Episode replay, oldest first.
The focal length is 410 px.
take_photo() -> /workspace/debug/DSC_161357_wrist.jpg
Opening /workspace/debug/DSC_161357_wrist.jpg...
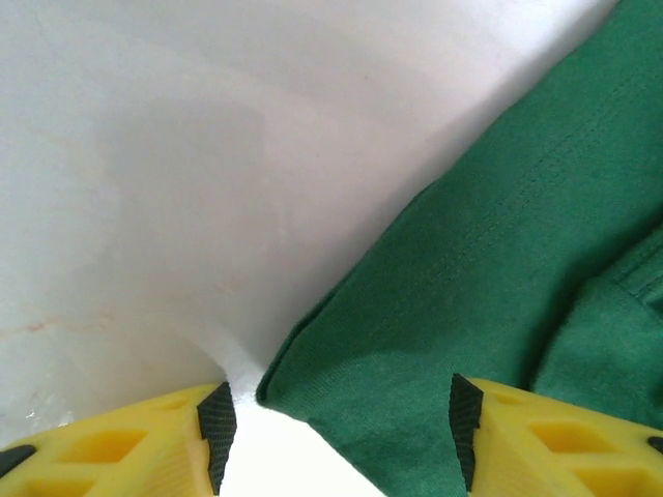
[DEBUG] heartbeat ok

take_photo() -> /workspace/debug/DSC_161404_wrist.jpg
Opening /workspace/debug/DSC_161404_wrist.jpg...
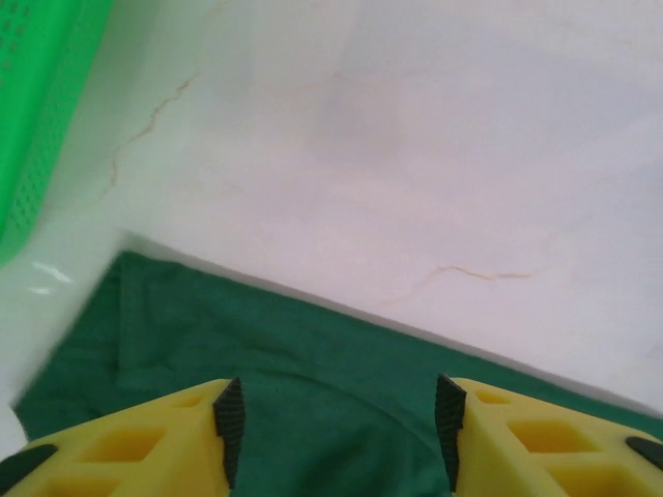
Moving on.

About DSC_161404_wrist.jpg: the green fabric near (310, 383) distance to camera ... 25 centimeters
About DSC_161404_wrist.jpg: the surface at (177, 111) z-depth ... 26 centimeters
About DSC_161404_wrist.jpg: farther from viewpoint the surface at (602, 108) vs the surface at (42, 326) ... the surface at (602, 108)
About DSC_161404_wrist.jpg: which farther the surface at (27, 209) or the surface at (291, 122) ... the surface at (291, 122)
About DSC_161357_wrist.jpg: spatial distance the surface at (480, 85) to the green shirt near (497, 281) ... 5 centimeters
